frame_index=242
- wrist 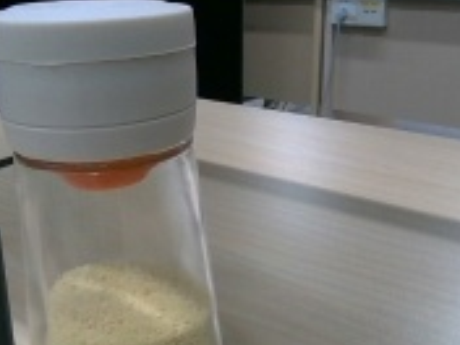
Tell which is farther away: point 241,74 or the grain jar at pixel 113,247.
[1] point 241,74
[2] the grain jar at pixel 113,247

[1] point 241,74

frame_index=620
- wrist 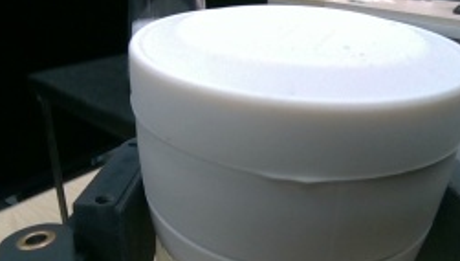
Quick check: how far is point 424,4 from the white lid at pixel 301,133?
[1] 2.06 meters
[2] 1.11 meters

[1] 2.06 meters

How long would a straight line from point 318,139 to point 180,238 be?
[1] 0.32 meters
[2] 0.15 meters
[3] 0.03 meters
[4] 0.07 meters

[3] 0.03 meters

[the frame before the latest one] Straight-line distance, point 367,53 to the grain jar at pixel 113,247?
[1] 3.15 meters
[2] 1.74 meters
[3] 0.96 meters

[2] 1.74 meters

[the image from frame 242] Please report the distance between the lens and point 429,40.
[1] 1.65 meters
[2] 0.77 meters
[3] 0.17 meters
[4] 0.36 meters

[1] 1.65 meters

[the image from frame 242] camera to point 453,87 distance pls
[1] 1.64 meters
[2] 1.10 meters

[1] 1.64 meters

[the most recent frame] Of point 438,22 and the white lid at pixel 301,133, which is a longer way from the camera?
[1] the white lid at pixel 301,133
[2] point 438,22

[2] point 438,22

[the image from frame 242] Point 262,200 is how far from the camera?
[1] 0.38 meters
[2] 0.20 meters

[1] 0.38 meters

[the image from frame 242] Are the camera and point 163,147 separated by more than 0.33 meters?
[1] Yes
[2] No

[2] No

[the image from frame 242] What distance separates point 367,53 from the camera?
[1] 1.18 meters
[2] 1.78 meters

[2] 1.78 meters

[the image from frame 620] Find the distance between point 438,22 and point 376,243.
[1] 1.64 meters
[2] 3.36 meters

[1] 1.64 meters

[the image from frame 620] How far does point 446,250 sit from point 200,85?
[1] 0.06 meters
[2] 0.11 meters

[1] 0.06 meters

